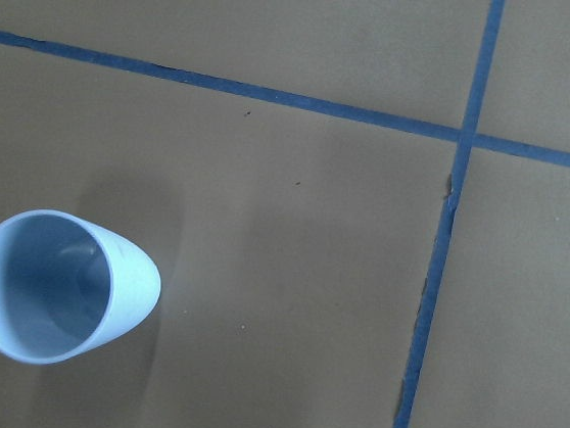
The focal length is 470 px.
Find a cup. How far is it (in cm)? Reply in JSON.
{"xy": [59, 285], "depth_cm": 31.4}
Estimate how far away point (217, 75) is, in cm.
35.3
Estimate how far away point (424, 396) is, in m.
0.323
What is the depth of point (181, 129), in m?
0.351
